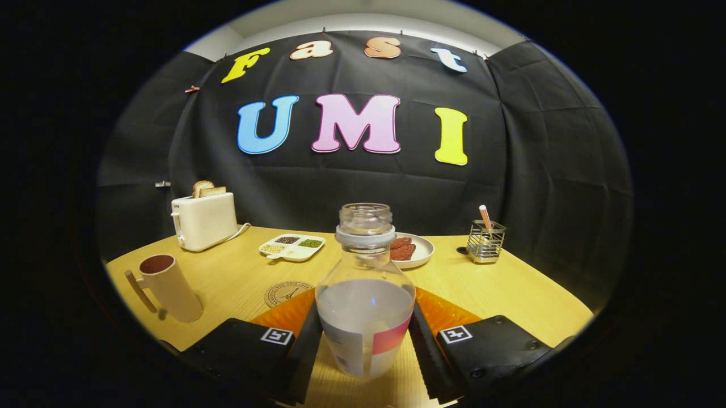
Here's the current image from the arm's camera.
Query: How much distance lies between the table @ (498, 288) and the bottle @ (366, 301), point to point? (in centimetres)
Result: Around 32.7 centimeters.
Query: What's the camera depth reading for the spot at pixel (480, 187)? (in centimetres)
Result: Around 72.1 centimeters.
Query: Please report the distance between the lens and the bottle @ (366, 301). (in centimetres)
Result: Around 8.7 centimeters.
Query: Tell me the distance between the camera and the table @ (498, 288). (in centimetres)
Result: Around 26.0 centimeters.
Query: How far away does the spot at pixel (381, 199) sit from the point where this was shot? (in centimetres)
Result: Around 71.0 centimeters.
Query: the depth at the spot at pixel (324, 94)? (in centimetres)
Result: Around 62.6 centimeters.
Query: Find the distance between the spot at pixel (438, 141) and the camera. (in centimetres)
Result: Around 68.0 centimeters.
